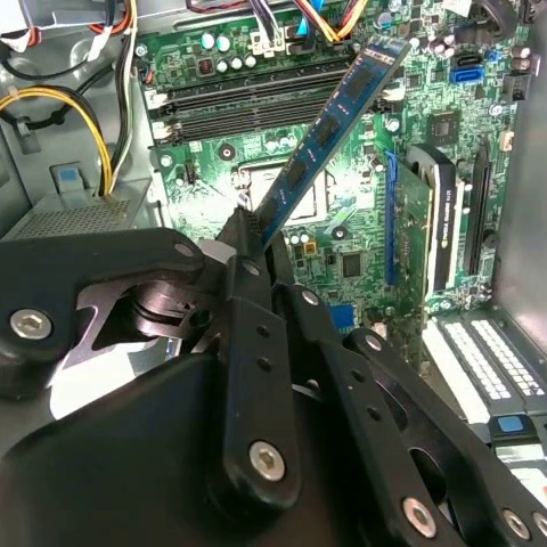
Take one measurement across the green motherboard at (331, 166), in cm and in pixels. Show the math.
Real size ≈ 25.2 cm
Edges: (155, 141), (504, 191)
Size in the image = √((504 − 155)² + (191 − 141)²) = 353 px
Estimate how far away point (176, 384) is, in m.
0.081
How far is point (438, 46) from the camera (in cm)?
27.1
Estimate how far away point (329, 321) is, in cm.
12.3
